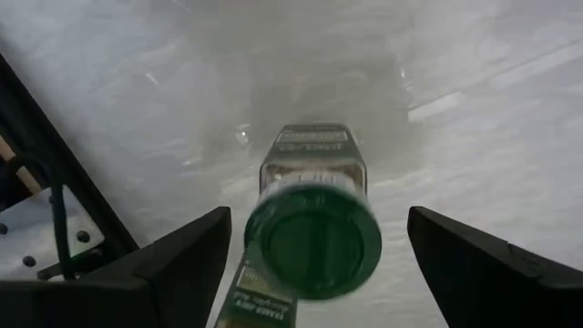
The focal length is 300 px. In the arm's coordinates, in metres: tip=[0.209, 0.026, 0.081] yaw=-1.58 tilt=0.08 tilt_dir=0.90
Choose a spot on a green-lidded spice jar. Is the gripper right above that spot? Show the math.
Green-lidded spice jar: pixel (314, 240)
Going straight down, the gripper lands at: (321, 218)
Gap right in the picture: about -0.002 m
Gap up in the picture: about 0.001 m
Picture right, in the arm's axes = (cos(yaw), sin(yaw)) = (cos(-1.58), sin(-1.58)) = (-0.009, -1.000)
Picture up, in the arm's axes = (-sin(yaw), cos(yaw)) = (1.000, -0.009)
Move = gap right * picture right + gap up * picture up = -0.002 * (-0.009, -1.000) + 0.001 * (1.000, -0.009) = (0.001, 0.002) m
New position = tip + move = (0.209, 0.026) + (0.001, 0.002) = (0.210, 0.028) m
Length of the move = sqrt(0.001^2 + 0.002^2) = 0.002 m
Lined up (within 0.02 m)? 0.002 < 0.02, so yes
